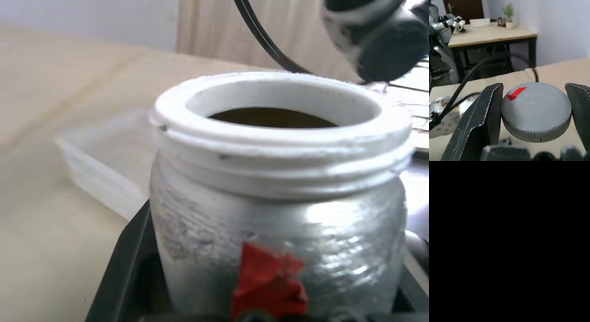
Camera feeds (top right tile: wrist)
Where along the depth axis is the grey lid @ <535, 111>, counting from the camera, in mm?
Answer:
86 millimetres
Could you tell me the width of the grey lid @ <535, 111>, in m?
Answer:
0.043 metres
